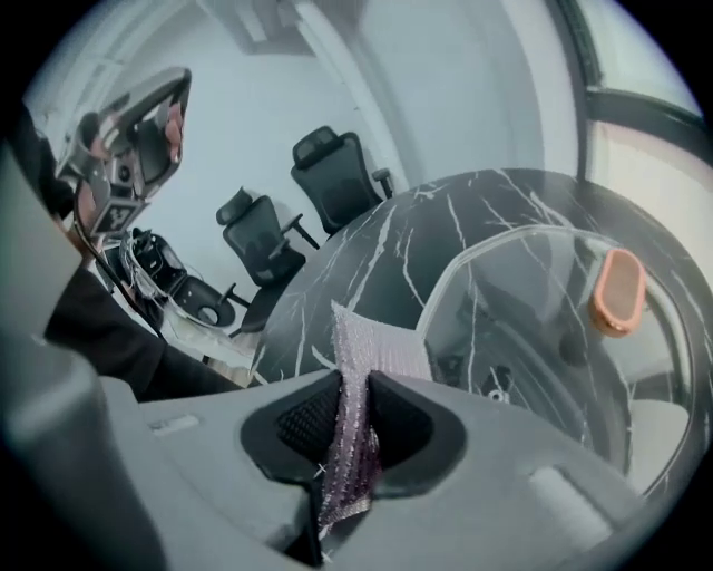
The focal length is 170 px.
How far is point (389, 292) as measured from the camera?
223mm

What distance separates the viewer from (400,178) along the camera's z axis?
2.574ft

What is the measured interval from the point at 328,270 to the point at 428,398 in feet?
1.02

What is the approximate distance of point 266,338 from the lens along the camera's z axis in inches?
11.35

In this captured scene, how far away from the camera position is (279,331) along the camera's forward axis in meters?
0.28

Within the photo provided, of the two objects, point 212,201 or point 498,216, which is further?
point 212,201

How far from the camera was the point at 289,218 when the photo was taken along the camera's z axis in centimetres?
122.2

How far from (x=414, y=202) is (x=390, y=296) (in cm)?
30.0

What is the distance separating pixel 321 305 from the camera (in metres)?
0.28

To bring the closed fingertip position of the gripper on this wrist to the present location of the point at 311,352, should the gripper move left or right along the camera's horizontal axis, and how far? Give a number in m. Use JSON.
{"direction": "left", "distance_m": 0.057}

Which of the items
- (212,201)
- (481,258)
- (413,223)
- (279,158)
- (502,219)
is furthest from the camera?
(212,201)

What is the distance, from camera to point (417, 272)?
0.22 meters

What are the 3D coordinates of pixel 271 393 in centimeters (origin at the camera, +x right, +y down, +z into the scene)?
(-4.0, 4.9, 6.4)

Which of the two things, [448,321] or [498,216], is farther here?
[498,216]

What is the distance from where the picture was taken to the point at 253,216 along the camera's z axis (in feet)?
3.43

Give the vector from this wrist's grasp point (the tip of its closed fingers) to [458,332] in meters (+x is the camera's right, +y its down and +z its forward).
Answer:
(0.102, -0.008, 0.037)

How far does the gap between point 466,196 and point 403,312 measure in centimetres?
30.7

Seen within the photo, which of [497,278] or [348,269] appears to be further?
[348,269]

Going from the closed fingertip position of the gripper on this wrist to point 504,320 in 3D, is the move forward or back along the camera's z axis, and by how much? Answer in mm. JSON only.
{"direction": "forward", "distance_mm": 20}

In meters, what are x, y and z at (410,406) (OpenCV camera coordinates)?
(0.023, 0.054, 0.064)

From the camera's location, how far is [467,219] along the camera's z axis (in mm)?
249

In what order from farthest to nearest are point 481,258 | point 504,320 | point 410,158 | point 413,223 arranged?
point 410,158 → point 413,223 → point 481,258 → point 504,320

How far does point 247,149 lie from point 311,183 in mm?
560

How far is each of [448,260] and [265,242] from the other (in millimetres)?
1257

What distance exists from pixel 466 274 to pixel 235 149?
1.58 meters

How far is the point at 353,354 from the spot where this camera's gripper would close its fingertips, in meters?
0.008

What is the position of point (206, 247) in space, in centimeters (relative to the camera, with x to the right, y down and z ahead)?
(-146.2, -37.7, 126.5)
